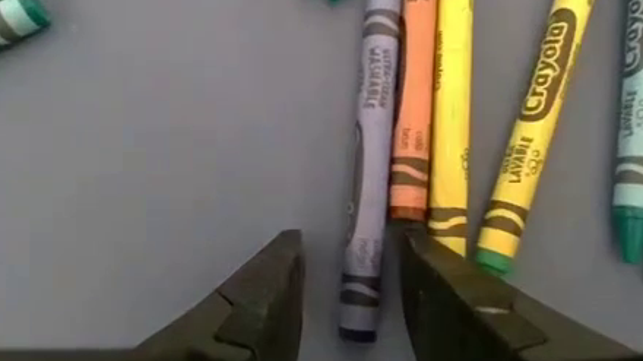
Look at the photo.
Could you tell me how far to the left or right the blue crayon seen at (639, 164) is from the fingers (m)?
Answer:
right: 0.065 m
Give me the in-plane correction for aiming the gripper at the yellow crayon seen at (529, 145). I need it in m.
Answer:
right: 0.039 m, up: 0.024 m
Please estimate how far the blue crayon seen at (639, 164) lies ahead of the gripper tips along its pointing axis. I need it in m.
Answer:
0.006 m
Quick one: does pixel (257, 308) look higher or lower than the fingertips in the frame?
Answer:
lower
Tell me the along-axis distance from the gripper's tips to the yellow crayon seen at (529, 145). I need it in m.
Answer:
0.007 m
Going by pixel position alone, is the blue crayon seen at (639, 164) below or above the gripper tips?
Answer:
above
